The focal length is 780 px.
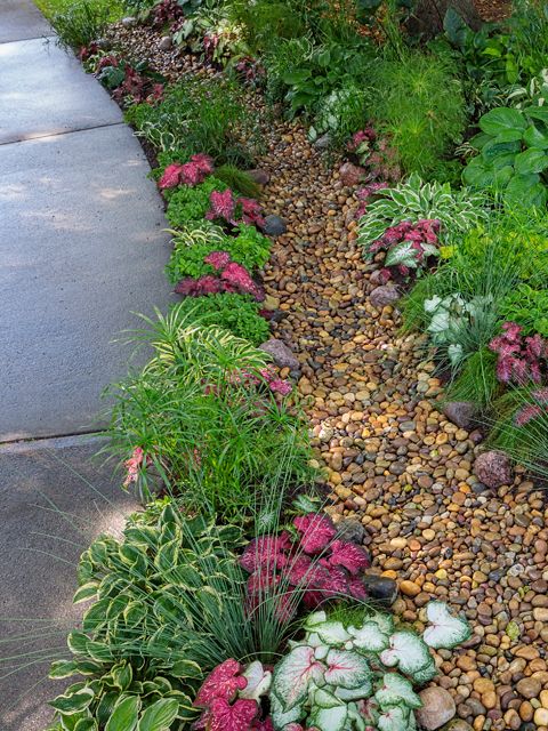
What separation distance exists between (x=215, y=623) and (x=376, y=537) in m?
0.75

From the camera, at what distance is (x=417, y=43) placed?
211 inches

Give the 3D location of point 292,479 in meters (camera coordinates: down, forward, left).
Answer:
(0.41, 2.82, -0.07)

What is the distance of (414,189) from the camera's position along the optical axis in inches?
158

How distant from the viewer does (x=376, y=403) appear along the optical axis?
3.23 meters

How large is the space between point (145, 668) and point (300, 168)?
349cm

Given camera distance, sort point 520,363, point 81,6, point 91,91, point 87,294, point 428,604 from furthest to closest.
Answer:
point 81,6 > point 91,91 > point 87,294 > point 520,363 > point 428,604

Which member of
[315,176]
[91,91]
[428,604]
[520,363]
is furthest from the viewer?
[91,91]

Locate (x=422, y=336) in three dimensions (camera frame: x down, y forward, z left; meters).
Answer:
(-0.13, 3.47, -0.66)

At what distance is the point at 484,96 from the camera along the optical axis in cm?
457

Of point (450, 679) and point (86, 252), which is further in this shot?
point (86, 252)

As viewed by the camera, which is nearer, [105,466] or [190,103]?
[105,466]

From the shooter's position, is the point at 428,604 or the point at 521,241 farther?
the point at 521,241

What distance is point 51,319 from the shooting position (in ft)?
12.9

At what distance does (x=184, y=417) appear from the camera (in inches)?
98.8

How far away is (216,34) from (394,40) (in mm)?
1909

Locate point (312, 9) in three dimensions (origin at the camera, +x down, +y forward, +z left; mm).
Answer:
(-2639, 5789, -284)

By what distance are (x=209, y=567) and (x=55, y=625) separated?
1.95 feet

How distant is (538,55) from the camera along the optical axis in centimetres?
455

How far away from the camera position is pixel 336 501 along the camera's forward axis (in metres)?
2.82

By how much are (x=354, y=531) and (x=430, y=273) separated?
4.75 feet

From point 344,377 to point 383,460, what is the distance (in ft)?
1.78

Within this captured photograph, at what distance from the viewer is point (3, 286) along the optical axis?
4.23 m
